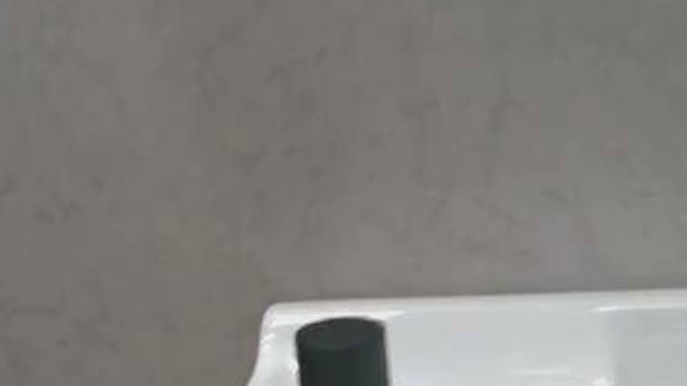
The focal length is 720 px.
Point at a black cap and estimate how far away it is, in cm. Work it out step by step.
Pixel: (340, 350)
Edge pixels: (300, 370), (386, 363)
Apparent size = √((386 − 300)² + (370 − 363)²) = 86 px
Real size ≈ 3.1 cm
Depth = focal length × real size ÷ apparent size = 720 × 3.1 ÷ 86 = 26.0 cm
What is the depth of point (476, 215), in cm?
44.6
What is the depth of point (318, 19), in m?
0.429
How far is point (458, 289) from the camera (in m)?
0.461
